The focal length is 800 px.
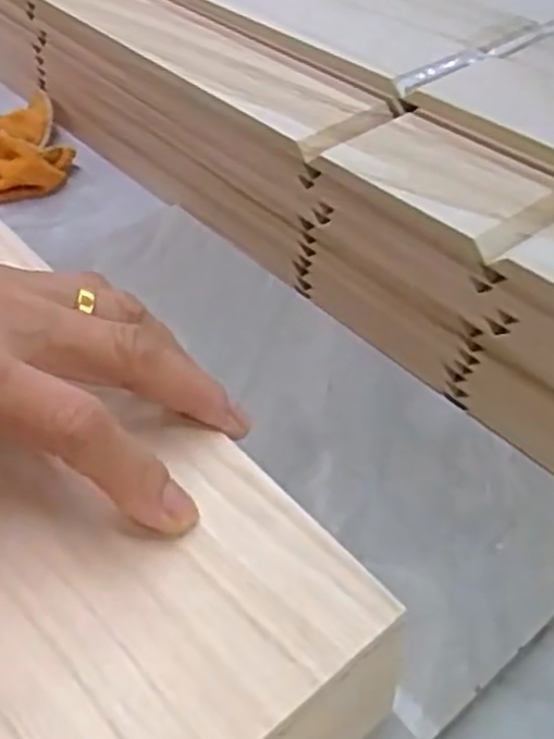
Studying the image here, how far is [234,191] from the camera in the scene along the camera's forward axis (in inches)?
16.44

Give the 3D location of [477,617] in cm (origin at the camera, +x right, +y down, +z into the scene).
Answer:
(6.8, 8.4, 28.7)

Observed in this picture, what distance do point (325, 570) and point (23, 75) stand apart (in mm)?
493

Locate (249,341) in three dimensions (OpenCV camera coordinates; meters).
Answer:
(-0.013, -0.014, 0.391)

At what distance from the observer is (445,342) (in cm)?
34.1

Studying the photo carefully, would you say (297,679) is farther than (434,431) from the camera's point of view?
No

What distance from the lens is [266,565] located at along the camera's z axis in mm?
233

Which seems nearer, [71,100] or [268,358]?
[268,358]

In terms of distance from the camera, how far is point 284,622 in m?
0.22

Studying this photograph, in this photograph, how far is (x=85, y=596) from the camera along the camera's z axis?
0.23 meters

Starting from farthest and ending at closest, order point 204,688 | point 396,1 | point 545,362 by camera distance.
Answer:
1. point 396,1
2. point 545,362
3. point 204,688

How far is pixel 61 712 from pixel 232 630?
46 millimetres

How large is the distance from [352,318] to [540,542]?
0.438 feet

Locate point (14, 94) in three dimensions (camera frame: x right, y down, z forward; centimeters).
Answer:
(-20.5, -21.5, 60.4)

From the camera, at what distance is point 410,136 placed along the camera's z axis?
353 millimetres

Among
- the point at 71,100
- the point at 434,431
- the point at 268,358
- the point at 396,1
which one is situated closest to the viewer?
the point at 434,431

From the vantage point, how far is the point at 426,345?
354mm

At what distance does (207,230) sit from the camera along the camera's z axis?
1.494 feet

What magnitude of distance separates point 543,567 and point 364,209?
0.510ft

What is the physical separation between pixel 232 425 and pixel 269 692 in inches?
3.40

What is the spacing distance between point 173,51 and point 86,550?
0.30 m

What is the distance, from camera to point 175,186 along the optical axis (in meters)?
0.47

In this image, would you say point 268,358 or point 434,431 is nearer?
point 434,431
